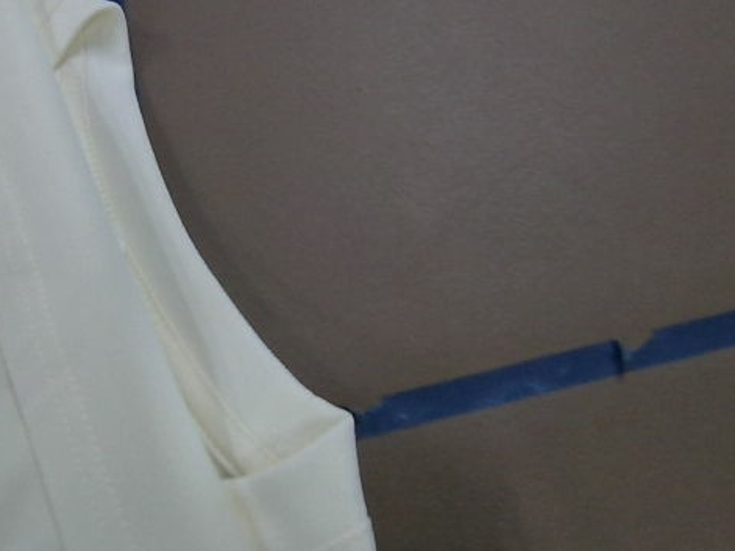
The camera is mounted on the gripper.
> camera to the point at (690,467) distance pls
Depth: 196 mm.
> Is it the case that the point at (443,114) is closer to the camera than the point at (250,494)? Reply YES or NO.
NO
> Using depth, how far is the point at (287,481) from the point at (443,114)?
It comes to 129 mm.
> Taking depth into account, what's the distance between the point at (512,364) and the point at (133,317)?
Close to 108 mm.
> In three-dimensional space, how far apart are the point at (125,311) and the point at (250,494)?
Around 63 mm, point to point.
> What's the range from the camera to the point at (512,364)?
207 mm, roughly.
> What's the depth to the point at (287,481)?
Roughly 178 mm.
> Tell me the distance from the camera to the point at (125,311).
202 mm from the camera.
